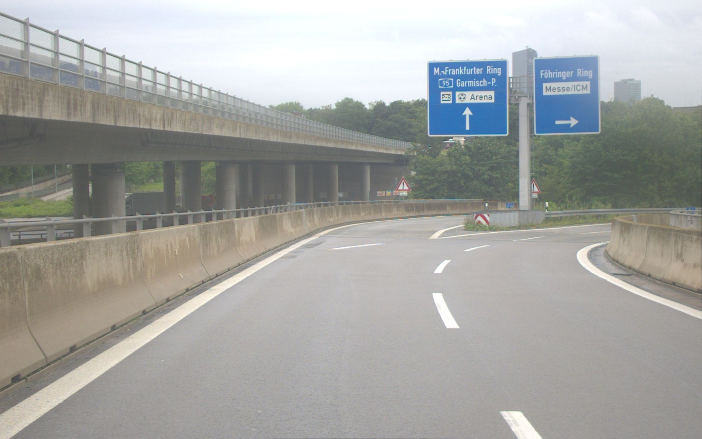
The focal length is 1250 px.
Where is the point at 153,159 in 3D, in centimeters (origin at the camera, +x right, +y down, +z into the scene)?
(-823, -232, 5291)

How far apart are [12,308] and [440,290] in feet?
39.6

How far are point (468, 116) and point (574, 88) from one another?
6231 mm

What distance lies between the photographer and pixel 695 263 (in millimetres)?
22482

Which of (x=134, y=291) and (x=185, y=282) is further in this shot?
(x=185, y=282)

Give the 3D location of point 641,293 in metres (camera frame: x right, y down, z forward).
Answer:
(5.04, 1.34, 21.54)

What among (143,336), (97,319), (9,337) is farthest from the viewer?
(143,336)

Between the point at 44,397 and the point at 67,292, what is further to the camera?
the point at 67,292

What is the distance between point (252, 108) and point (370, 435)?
165ft

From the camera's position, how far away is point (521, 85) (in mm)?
70557

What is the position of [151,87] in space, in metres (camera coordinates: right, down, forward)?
(-5.48, -3.53, 34.91)

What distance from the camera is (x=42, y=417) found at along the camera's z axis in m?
8.61

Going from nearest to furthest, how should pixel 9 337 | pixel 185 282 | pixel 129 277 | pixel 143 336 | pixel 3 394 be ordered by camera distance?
1. pixel 3 394
2. pixel 9 337
3. pixel 143 336
4. pixel 129 277
5. pixel 185 282

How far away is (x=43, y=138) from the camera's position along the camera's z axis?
101 feet

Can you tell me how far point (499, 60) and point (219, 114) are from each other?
28669mm

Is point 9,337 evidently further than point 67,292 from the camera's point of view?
No

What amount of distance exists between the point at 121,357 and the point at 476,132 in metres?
61.1

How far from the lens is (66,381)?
1040 centimetres

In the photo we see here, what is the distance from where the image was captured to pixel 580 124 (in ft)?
229

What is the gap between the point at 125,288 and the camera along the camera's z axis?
1459 cm

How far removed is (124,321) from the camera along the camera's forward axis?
13870 millimetres

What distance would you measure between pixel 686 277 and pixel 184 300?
378 inches

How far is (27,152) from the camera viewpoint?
34.5 m
